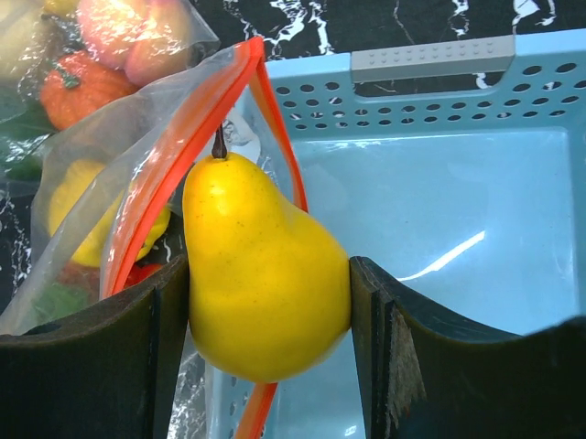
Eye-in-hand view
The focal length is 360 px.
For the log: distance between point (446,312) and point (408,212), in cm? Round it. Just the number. 17
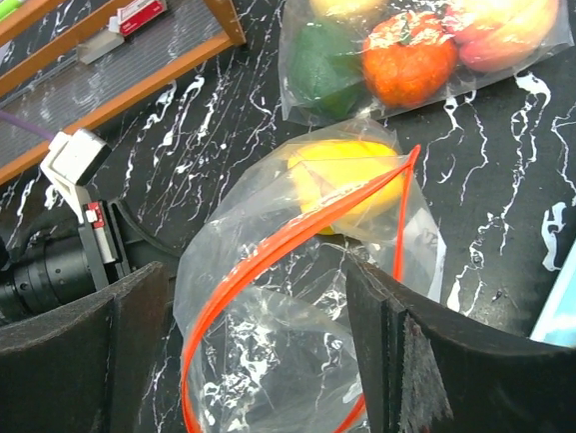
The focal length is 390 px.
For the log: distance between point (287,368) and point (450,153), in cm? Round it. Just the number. 23
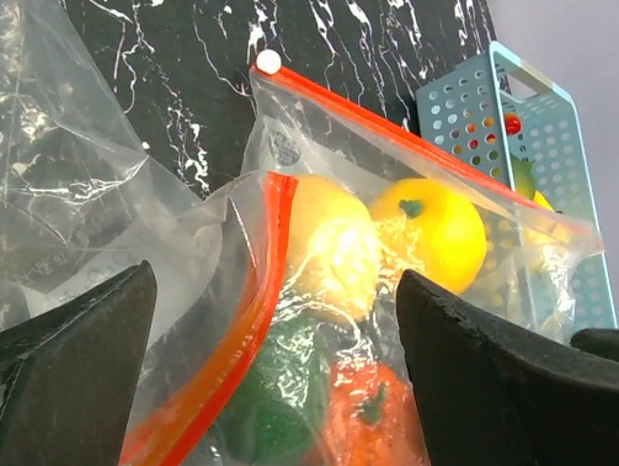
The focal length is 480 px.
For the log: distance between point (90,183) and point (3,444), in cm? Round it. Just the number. 19
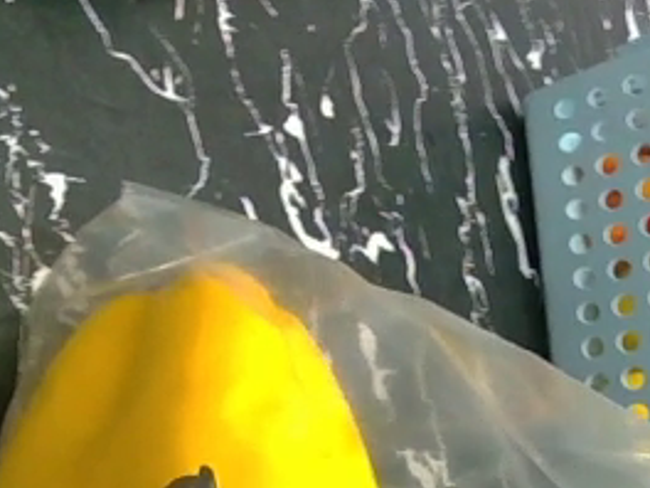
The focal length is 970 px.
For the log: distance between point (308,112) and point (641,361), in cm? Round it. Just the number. 17
